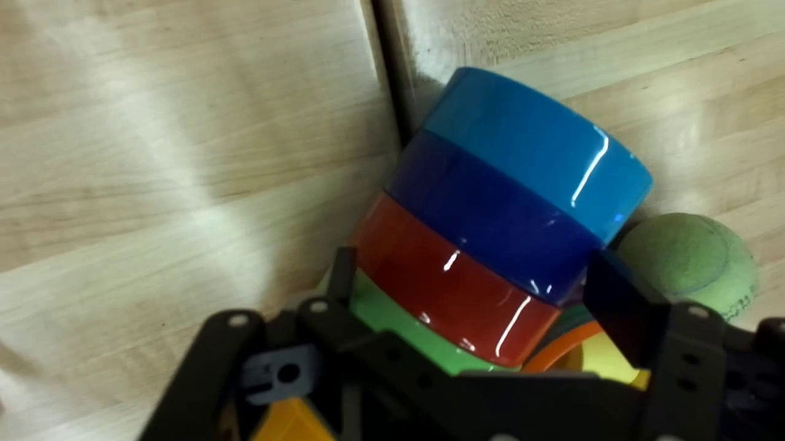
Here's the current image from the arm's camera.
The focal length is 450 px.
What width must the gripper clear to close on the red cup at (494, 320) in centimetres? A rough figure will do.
3 cm
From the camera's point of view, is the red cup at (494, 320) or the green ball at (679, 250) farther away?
the green ball
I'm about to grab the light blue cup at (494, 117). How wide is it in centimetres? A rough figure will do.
3 cm
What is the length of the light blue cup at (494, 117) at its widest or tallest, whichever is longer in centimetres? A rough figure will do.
8 cm
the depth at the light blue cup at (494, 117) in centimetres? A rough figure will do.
15 cm
